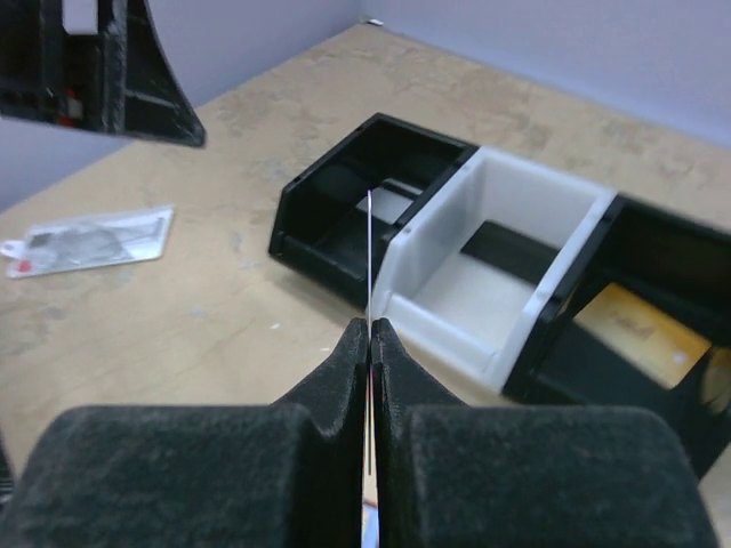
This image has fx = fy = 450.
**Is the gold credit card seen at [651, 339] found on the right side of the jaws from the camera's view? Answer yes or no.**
yes

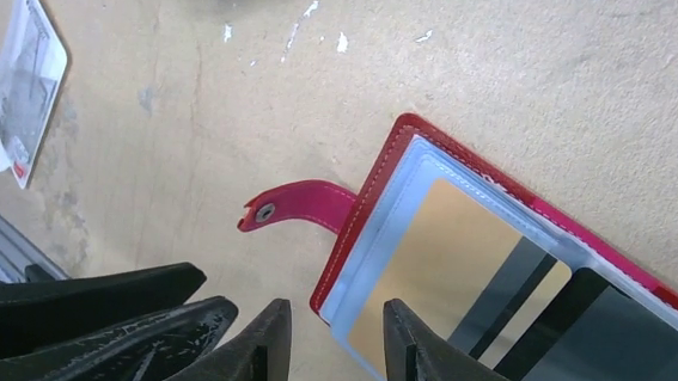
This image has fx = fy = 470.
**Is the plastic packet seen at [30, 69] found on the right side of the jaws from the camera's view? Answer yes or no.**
no

